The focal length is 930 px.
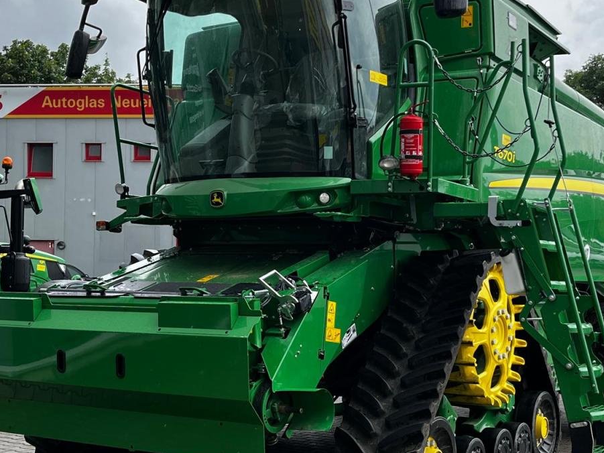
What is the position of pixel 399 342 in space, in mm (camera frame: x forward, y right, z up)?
(6080, 633, -753)

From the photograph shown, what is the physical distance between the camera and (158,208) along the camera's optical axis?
6.73m

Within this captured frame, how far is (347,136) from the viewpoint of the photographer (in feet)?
20.6

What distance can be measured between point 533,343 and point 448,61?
91.7 inches

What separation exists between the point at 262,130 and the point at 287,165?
30cm

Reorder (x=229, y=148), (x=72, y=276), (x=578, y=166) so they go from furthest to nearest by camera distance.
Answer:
(x=72, y=276) → (x=578, y=166) → (x=229, y=148)

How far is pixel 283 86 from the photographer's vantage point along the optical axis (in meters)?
6.27

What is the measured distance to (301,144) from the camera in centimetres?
627

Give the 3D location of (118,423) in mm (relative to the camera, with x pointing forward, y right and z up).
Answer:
(5709, -1105, -1193)

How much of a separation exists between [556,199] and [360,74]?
2.88 m

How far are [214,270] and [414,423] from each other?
179 cm

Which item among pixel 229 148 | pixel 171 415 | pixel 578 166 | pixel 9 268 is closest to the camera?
pixel 171 415

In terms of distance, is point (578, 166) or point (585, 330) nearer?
point (585, 330)

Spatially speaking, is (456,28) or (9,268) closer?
(456,28)

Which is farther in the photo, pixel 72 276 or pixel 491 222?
pixel 72 276

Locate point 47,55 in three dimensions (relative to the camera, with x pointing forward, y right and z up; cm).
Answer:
(4956, -1341, 902)

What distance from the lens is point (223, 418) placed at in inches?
208

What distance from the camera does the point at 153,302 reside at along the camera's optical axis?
5696mm

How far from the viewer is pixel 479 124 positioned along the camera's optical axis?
7.16 metres

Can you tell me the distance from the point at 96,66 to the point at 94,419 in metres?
49.2

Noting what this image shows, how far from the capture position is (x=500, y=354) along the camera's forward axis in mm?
6627

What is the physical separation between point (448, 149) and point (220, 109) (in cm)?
189

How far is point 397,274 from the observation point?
656cm
